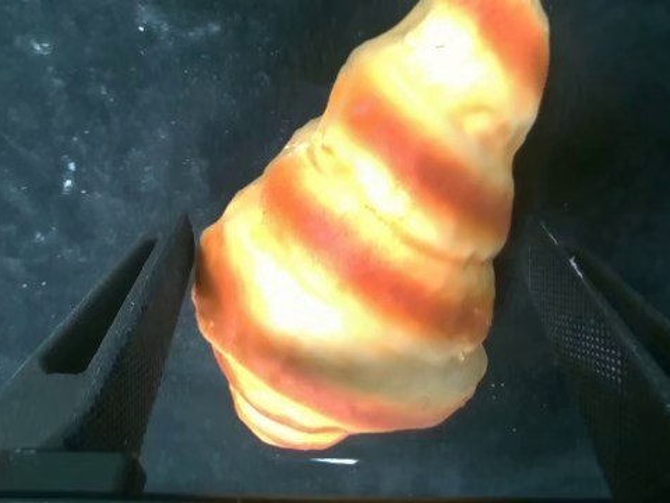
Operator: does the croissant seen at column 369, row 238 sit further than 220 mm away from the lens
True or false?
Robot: False
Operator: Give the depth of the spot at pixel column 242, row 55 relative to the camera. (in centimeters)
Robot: Roughly 11.2 cm
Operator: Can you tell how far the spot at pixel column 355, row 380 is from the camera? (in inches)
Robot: Roughly 3.9 in
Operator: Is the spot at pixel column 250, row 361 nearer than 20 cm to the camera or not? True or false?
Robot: True
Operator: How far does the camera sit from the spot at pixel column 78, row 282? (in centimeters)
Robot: Roughly 15.0 cm
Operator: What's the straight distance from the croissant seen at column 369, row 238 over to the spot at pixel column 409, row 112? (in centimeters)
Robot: Roughly 2.5 cm
